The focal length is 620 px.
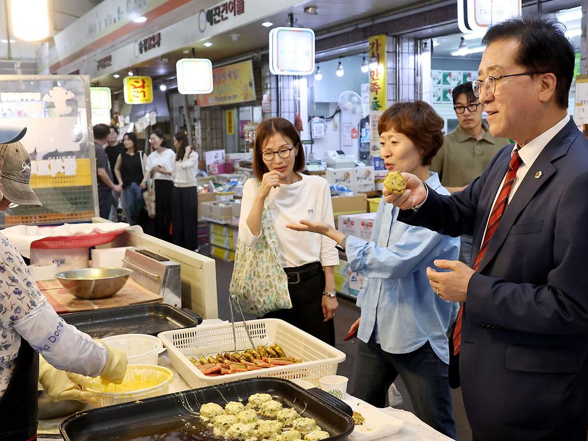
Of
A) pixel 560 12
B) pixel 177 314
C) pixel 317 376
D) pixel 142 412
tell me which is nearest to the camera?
pixel 142 412

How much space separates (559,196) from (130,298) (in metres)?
2.00

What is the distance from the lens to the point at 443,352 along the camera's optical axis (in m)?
2.41

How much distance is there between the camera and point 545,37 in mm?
1685

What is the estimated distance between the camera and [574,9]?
8.64 metres

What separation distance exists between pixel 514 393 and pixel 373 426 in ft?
1.30

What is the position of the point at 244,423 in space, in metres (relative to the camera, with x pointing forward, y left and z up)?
(1.56, 0.12, -0.51)

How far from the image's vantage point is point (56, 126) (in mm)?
4343

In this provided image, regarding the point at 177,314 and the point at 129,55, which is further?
the point at 129,55

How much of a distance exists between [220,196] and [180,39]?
12.7 feet

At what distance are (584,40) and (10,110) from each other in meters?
5.47

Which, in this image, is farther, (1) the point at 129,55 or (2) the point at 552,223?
(1) the point at 129,55

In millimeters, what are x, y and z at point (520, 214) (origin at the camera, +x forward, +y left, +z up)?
(1714, -627, 18)

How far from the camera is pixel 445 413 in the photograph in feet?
7.98

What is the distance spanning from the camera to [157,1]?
11.9m

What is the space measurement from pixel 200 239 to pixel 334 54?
4.64 m

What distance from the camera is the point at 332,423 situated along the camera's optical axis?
5.08 ft

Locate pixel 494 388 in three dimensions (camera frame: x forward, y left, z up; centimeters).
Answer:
(173, -56, -47)

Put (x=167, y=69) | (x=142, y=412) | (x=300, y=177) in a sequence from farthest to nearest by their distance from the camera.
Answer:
(x=167, y=69), (x=300, y=177), (x=142, y=412)

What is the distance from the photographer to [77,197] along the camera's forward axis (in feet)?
14.8

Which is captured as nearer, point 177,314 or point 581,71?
point 177,314

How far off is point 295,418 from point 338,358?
391 mm

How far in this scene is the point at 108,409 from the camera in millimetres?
1555
